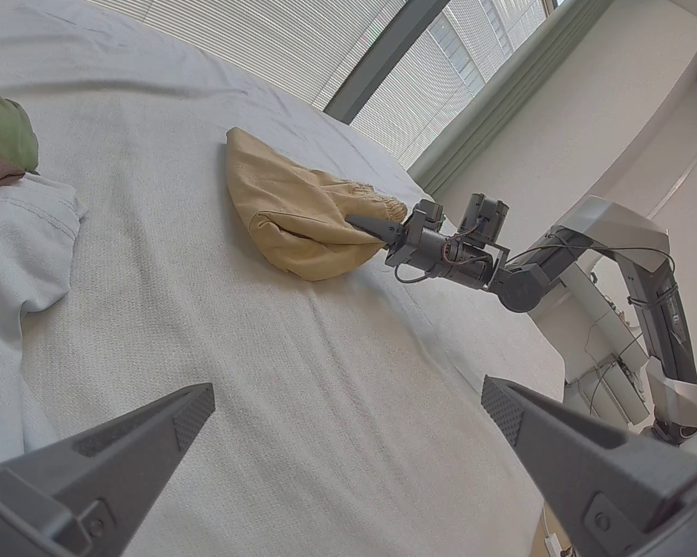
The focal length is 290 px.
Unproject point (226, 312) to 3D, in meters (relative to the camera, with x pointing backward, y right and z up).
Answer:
(-0.236, -0.105, -0.030)

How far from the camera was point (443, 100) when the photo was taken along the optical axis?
5.006 ft

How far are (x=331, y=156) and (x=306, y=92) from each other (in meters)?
0.775

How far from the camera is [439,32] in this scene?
1137 millimetres

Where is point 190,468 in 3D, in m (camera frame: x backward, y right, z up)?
(-0.145, -0.094, -0.118)

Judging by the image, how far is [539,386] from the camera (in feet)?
2.015

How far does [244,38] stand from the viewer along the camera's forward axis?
34.11 inches

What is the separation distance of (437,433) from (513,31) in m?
2.196

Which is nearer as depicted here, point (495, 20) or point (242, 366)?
point (242, 366)

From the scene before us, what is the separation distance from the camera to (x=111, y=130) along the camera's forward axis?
252 millimetres

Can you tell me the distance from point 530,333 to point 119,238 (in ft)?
3.493

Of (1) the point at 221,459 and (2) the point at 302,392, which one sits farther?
(2) the point at 302,392

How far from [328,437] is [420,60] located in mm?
1687

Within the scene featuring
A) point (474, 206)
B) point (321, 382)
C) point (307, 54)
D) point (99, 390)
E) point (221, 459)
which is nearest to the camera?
point (99, 390)

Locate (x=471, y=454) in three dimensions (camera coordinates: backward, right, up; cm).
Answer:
(-31.1, 14.9, -21.9)

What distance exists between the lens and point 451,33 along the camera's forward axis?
3.824ft

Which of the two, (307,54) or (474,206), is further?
(307,54)

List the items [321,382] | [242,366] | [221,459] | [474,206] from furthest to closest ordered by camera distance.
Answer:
[474,206]
[321,382]
[242,366]
[221,459]

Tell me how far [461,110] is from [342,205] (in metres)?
1.800

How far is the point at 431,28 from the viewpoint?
110.6 centimetres

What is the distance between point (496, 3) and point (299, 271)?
195.0 cm

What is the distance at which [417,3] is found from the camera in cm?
99.7

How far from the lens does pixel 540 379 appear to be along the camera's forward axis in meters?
0.649
